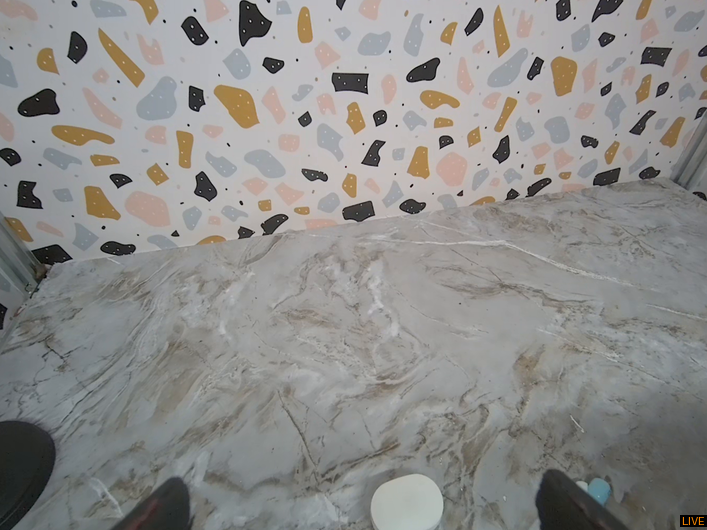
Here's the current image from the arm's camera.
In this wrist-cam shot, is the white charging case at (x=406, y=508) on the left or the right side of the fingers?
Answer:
right
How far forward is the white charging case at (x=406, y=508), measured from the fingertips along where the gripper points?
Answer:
115 mm
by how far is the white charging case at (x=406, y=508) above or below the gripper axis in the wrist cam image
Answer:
down 182 mm
